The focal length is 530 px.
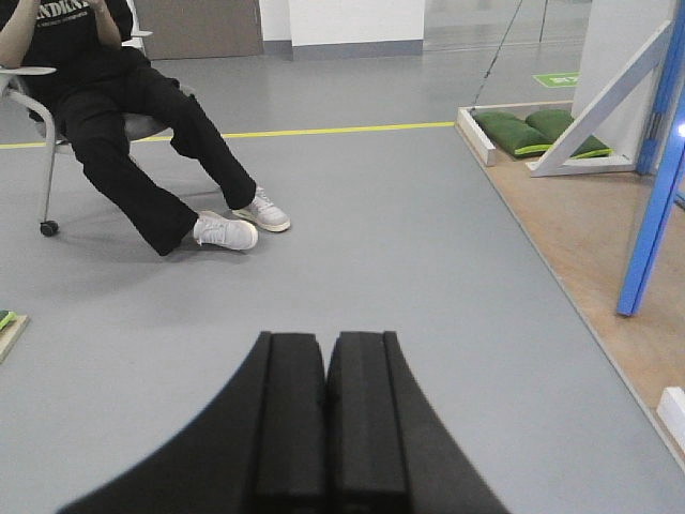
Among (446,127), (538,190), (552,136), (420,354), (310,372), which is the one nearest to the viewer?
(310,372)

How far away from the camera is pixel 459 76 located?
333.1 cm

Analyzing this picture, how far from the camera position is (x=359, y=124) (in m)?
2.73

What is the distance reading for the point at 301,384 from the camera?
111 mm

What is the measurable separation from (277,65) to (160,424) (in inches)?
121.08

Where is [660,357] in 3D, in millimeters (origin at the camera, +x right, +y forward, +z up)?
(785, 1258, -291)

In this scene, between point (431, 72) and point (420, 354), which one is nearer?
point (420, 354)

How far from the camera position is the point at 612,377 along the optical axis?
1.24 metres

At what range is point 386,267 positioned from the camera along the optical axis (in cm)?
166.8

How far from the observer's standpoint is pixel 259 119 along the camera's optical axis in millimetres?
2877

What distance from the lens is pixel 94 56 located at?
1.68 metres

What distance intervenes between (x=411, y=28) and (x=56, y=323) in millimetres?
3141

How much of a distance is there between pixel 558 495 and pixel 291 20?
11.332 feet

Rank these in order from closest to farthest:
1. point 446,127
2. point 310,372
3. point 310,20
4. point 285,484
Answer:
point 285,484
point 310,372
point 446,127
point 310,20

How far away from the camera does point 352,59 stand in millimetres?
3832

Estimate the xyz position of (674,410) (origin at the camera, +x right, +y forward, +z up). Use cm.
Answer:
(69.0, 105.8, -35.2)

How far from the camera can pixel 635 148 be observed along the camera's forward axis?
205.5cm

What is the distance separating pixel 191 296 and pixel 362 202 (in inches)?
29.81

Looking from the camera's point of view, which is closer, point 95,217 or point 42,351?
point 42,351

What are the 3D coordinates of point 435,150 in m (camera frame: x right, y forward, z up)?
(0.483, 2.404, 0.379)

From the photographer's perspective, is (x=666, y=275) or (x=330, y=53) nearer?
(x=666, y=275)

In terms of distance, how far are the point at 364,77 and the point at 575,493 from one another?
9.429 feet

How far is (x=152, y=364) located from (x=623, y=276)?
1322 mm
